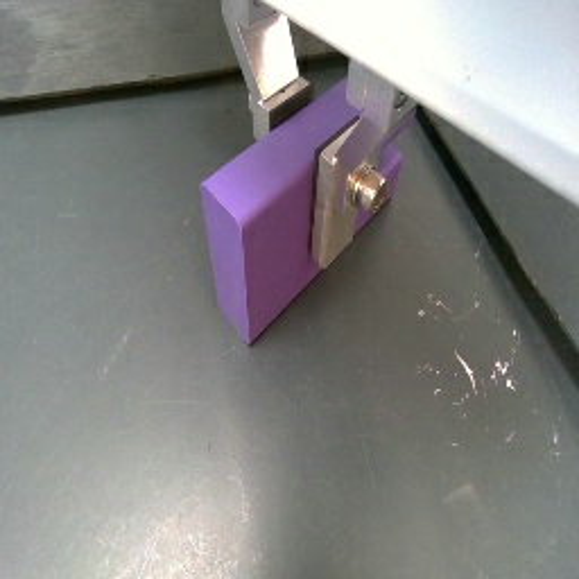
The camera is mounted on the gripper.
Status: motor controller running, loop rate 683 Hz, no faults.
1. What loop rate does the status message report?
The reported loop rate is 683 Hz.
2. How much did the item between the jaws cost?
Can't tell from the photo.
3. Tell me how far into the scene the spot at 39,301 sits, measured from the camera. (Unit: mm) No need to be exact. Say it as you would aloud.
One hundred forty-nine millimetres
4. Could you estimate how far the block seen at 272,245 is from the camera? (Unit: mm) No need to be exact. Say it as you would aloud.
One hundred thirty millimetres
5. Estimate the distance between the camera and the spot at 437,290. (Unit: mm) No need to be exact. Say it as you would aloud.
One hundred sixty millimetres
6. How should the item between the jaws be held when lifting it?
Grip its two broad sides evenly.
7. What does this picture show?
A metal gripper has its jaws around a purple rectangular block standing on a scuffed grey surface.
